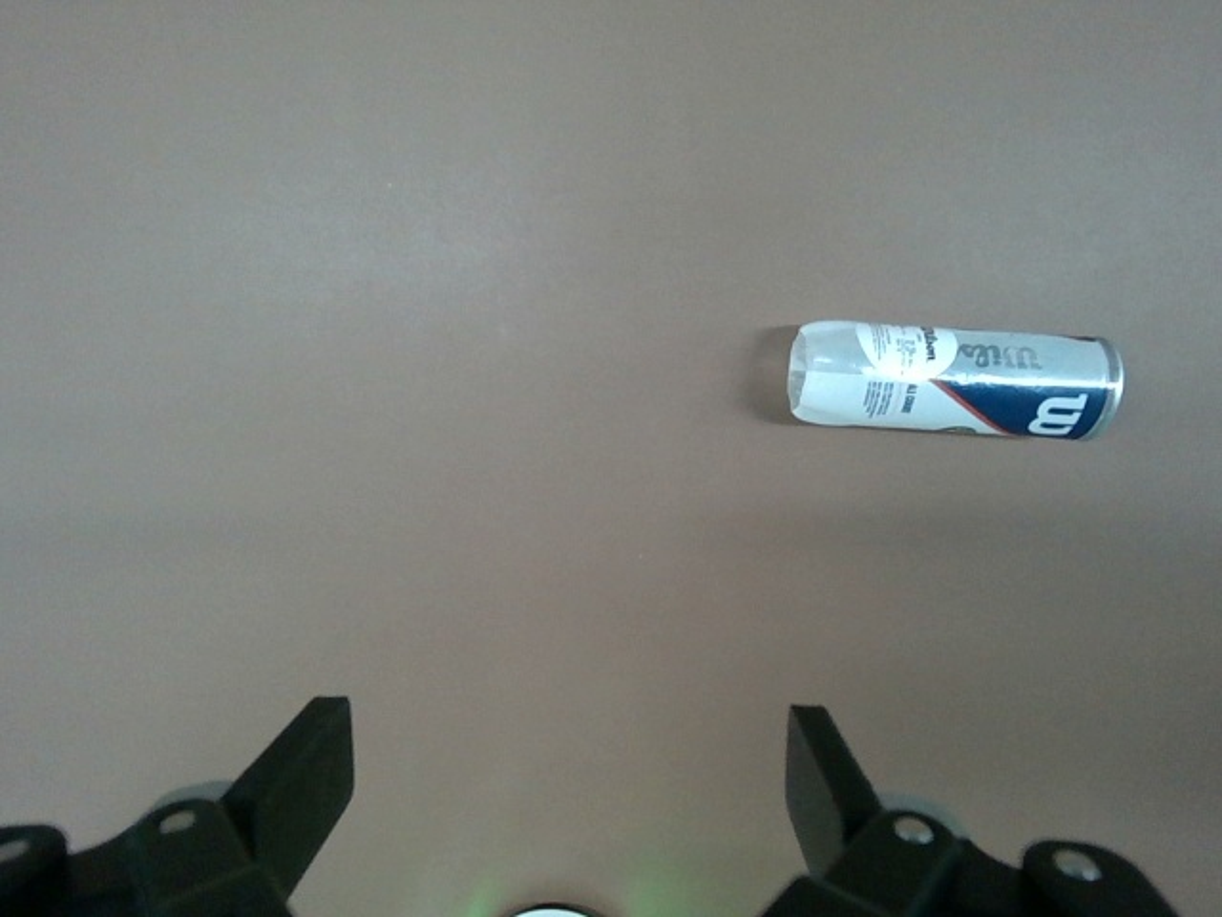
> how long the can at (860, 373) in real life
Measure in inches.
Approximately 9 inches.
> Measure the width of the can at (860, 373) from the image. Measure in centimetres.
Approximately 7 centimetres.
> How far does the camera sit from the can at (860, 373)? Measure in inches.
Approximately 20 inches.
